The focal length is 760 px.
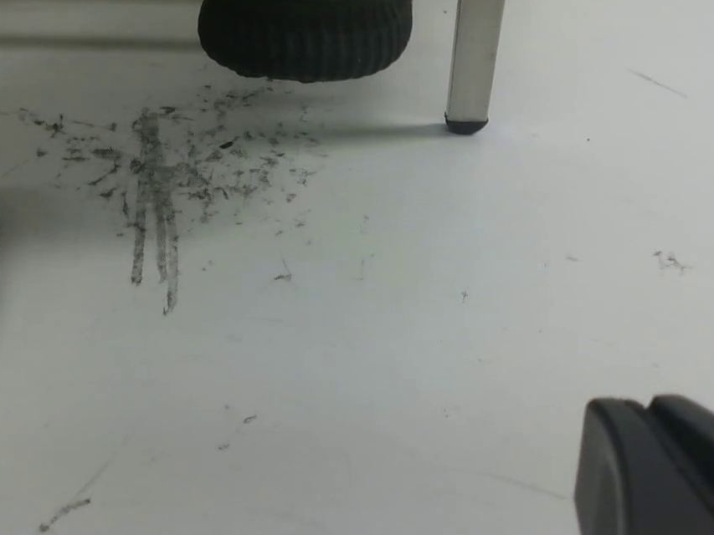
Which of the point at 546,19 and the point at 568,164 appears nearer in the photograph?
the point at 568,164

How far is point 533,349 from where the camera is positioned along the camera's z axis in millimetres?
286

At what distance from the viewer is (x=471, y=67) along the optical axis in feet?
1.179

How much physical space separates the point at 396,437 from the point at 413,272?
0.080 m

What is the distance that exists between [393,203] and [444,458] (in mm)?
132

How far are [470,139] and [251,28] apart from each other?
154 millimetres

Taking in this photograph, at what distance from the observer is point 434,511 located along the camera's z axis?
0.789ft

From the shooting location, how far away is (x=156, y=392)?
0.273 metres

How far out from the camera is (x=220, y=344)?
28.9cm

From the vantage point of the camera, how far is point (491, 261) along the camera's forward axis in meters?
0.320

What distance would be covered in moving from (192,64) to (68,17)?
0.326ft

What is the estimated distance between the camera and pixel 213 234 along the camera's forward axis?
0.333 m

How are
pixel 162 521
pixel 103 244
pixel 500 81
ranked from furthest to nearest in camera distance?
pixel 500 81 → pixel 103 244 → pixel 162 521

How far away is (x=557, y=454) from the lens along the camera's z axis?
0.834ft

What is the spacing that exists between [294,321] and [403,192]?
0.092m

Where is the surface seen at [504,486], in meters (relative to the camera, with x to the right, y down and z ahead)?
(0.047, 0.070, 0.246)

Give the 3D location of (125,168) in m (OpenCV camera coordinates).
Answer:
(-0.112, -0.048, 0.366)

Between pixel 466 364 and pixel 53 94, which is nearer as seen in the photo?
pixel 466 364

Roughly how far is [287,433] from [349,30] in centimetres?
14.1

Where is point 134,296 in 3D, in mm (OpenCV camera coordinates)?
(-91, 12, 306)

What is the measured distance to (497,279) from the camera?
313 mm

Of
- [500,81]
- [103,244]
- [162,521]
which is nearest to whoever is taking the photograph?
[162,521]

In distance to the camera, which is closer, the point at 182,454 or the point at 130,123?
the point at 182,454
